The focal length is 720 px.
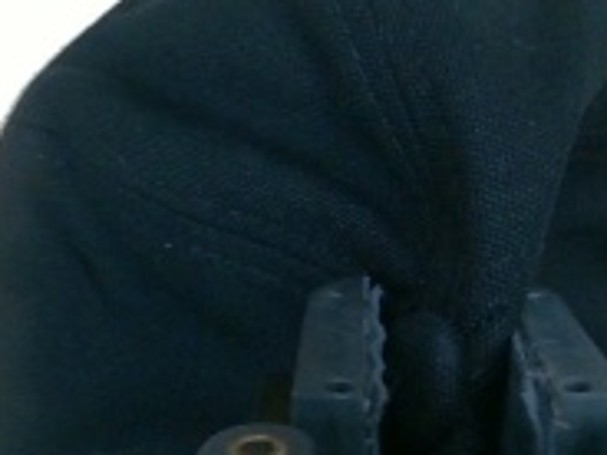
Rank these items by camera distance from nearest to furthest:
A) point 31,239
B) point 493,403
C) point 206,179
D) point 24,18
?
point 493,403 < point 206,179 < point 31,239 < point 24,18

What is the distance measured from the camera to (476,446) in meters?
0.088

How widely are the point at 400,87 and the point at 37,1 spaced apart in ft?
0.459

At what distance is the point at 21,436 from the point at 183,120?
7.1cm

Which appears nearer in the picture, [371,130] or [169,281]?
[371,130]

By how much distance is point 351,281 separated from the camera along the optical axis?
107 millimetres

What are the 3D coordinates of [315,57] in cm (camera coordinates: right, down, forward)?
(0.2, -2.4, 10.4)

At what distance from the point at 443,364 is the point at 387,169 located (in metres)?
0.030

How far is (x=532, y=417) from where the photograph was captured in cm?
7.7

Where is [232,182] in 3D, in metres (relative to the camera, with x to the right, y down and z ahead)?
(-0.011, -0.007, 0.116)

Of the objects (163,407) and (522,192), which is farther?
(163,407)

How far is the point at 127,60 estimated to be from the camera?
126mm

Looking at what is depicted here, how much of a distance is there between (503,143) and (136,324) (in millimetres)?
73

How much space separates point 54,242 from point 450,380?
8.2 centimetres

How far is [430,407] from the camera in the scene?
0.089m

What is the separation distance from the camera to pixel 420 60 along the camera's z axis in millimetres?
96

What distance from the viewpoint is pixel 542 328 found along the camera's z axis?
8.9 cm

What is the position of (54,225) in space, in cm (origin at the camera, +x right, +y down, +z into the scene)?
(-4.5, 0.0, 13.6)

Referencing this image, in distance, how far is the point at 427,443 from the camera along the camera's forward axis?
0.292 ft

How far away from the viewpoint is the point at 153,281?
127 mm

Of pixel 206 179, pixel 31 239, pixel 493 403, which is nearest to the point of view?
pixel 493 403

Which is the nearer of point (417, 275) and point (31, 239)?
point (417, 275)

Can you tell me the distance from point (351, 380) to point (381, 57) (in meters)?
0.044
